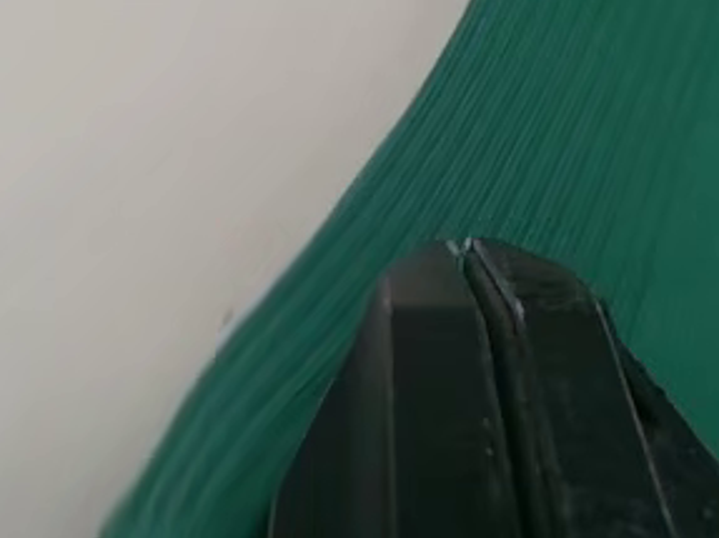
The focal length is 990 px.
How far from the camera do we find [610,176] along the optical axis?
0.383 feet

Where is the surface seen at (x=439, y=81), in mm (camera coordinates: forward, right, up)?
(123, 10, 24)

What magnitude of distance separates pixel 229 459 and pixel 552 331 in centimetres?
3.0

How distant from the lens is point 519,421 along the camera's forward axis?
0.212 feet

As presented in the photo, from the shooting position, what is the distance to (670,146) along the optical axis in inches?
4.76

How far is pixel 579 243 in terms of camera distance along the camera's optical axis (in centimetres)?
11.1

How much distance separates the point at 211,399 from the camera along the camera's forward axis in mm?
93

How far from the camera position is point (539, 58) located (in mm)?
125

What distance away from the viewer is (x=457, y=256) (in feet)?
0.270

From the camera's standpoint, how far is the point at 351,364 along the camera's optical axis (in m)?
0.074

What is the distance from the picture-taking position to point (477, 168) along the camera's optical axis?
4.48 inches

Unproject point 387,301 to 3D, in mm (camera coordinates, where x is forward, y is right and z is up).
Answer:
(74, 2, -2)

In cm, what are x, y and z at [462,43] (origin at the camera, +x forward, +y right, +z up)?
(12.7, 1.3, 3.0)
